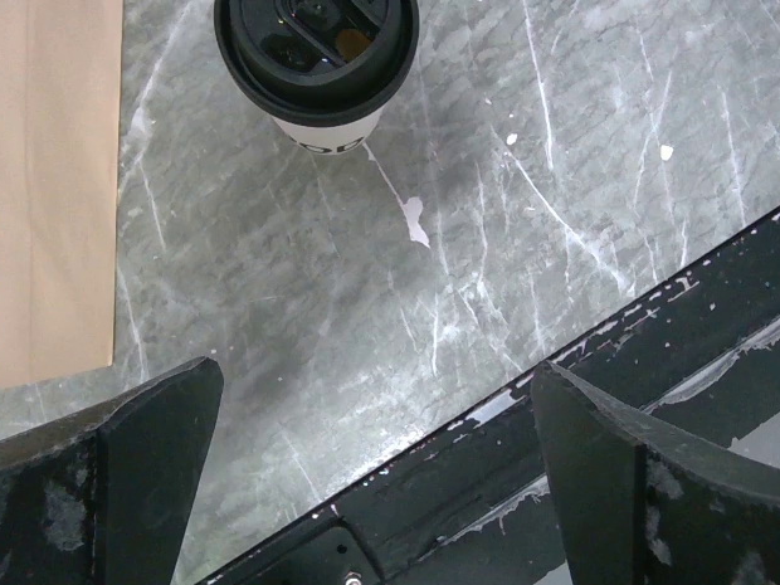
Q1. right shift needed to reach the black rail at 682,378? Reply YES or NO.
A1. YES

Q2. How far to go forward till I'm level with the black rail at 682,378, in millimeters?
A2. approximately 112 mm

